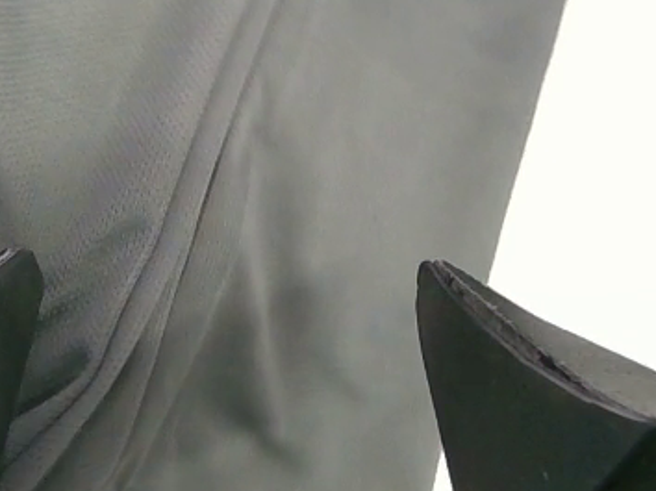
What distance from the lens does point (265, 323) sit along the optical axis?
0.603 ft

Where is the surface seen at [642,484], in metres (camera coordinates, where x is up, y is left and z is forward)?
(-0.021, -0.027, 0.068)

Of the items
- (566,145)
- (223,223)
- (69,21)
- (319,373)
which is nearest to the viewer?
(69,21)

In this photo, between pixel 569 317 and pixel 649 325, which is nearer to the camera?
pixel 569 317

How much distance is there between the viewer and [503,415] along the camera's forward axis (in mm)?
103

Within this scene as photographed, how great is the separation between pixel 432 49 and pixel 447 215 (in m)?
0.049

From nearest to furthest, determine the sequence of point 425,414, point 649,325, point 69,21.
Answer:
point 69,21, point 425,414, point 649,325

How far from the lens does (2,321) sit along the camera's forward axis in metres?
0.127

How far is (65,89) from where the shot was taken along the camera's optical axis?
14.7 cm

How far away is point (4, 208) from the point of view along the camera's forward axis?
14.2cm

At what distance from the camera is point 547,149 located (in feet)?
0.815

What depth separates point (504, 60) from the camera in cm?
23.4

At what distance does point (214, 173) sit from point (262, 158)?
14 mm

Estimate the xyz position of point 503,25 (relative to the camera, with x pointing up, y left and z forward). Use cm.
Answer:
(7.0, -5.5, 23.2)

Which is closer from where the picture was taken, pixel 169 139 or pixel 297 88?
pixel 169 139

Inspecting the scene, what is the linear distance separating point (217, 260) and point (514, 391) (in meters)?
0.091

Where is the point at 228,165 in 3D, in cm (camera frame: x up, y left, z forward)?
(1.9, 2.4, 17.4)

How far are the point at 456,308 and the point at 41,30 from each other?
0.324ft

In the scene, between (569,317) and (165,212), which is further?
(569,317)

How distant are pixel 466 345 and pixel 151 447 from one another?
85mm

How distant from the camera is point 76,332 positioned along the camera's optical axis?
15.3 centimetres

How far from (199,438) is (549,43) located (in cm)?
16.9

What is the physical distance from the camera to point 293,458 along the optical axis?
7.52 inches
